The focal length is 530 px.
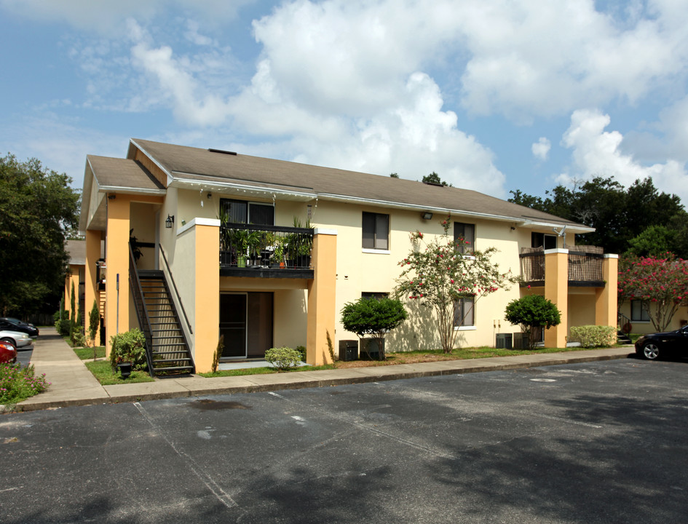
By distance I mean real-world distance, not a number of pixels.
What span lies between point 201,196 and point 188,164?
1.79m

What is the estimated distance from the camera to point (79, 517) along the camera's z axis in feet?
16.2

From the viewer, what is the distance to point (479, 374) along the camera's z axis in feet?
48.1

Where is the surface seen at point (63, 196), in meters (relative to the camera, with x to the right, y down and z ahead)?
(-17.19, -4.04, 32.31)

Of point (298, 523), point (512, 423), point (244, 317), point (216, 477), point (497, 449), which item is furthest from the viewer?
point (244, 317)

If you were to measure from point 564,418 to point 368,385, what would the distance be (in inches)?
191

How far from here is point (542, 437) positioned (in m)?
7.88

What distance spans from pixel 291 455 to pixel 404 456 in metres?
1.47

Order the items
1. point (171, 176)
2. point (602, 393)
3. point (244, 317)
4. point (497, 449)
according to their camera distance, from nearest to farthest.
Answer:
point (497, 449) < point (602, 393) < point (171, 176) < point (244, 317)

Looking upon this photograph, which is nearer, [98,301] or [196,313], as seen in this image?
[196,313]

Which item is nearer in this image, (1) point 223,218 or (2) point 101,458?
(2) point 101,458

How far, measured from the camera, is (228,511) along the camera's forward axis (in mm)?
5051

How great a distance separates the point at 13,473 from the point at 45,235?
2446 centimetres

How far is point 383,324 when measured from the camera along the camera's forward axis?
617 inches

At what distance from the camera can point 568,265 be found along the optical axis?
69.6 feet

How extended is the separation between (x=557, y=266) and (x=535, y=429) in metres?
13.5

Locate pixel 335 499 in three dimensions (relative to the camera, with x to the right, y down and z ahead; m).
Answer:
(-0.08, 2.42, 5.37)

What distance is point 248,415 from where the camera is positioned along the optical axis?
366 inches

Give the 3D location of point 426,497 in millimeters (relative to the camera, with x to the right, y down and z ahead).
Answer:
(857, 2433, 5441)

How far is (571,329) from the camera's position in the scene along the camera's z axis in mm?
21578

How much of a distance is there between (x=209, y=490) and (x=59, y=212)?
3202 cm

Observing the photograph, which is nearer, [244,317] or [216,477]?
[216,477]

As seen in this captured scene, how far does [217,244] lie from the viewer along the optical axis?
13.6 meters
